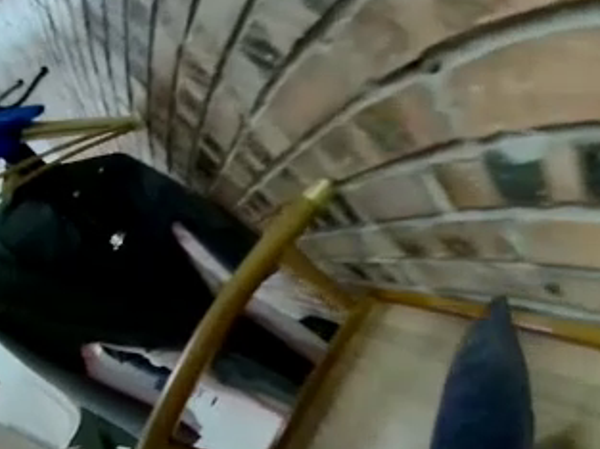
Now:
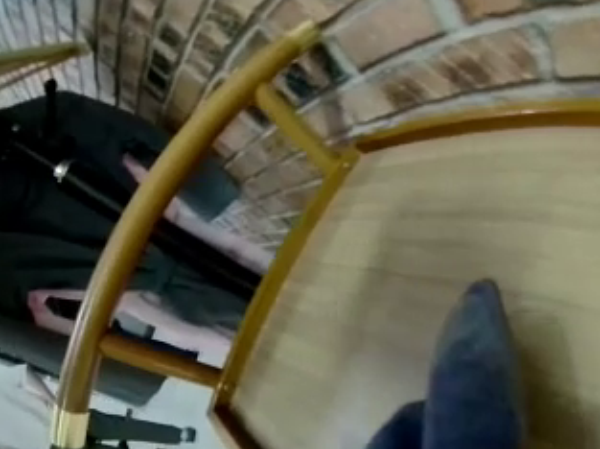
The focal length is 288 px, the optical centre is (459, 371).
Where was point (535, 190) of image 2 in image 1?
hidden
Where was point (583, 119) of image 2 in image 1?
[539, 329]
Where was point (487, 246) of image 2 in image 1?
hidden
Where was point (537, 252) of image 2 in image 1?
out of view
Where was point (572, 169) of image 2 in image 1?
hidden
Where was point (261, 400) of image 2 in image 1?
out of view
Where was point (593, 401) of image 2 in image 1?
out of view
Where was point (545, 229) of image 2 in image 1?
hidden
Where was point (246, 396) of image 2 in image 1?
out of view
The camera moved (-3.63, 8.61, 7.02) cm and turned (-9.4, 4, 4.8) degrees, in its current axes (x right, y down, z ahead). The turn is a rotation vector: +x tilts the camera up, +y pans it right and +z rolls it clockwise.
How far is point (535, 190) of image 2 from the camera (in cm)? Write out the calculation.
Match in image 1: hidden, so can't triangulate
Estimated depth ≈ 14.5 cm
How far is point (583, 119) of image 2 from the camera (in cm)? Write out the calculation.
Match in image 1: (539, 329)
Lens distortion: too large to triangulate
Estimated depth ≈ 13.9 cm
